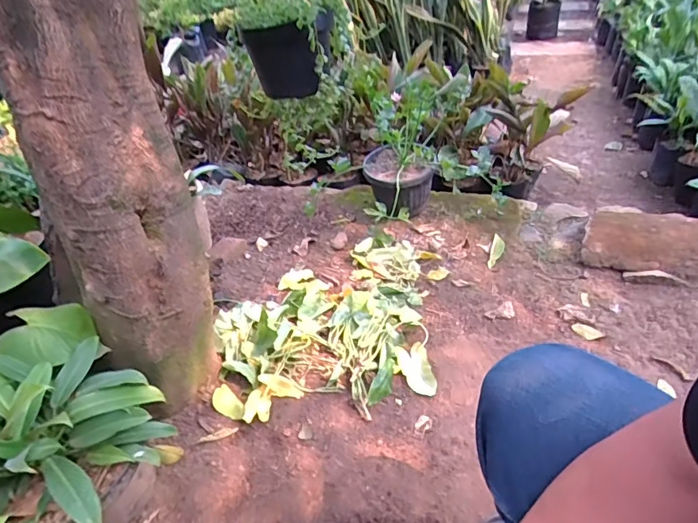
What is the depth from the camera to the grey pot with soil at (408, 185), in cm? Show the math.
Opposite edges: (362, 166), (429, 197)
Physical size across the view ≈ 20.2 cm
Size in the image = √((429 - 362)² + (197 - 166)²) = 74 px
Focal length ≈ 480 px
Depth = focal length · physical size / size in the image = 480 · 20.2 / 74 = 131.0 cm
